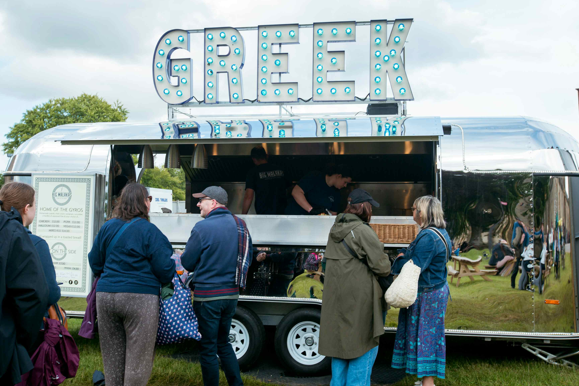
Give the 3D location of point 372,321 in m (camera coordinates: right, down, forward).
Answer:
(0.65, 1.00, 3.75)

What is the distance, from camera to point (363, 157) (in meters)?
7.00

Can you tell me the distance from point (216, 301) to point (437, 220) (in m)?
1.82

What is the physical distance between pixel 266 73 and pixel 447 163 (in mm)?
3039

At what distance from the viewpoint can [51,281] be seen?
8.18ft

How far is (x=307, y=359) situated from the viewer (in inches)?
186

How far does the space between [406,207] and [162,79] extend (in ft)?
13.0

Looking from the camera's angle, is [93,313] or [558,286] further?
[558,286]

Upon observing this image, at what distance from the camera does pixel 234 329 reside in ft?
15.9

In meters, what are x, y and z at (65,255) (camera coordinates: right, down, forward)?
(-2.33, 0.65, 4.97)

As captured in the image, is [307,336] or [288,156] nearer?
[307,336]

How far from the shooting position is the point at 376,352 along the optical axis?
12.6 ft

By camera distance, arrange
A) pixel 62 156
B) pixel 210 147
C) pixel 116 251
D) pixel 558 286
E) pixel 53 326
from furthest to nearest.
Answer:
pixel 210 147 → pixel 62 156 → pixel 558 286 → pixel 116 251 → pixel 53 326

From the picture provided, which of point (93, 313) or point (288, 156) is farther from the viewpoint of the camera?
point (288, 156)

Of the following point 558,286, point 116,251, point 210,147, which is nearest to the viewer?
point 116,251

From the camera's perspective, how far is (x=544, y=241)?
13.9ft

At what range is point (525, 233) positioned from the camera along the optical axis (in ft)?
14.0

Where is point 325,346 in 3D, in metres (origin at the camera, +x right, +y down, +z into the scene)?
(0.28, 1.21, 3.77)

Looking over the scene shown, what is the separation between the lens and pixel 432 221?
3.79 metres

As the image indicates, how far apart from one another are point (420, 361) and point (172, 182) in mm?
44054

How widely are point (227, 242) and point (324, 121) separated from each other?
5.17 feet

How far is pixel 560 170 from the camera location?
4.34 m

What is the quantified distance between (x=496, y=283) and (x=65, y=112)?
29722mm
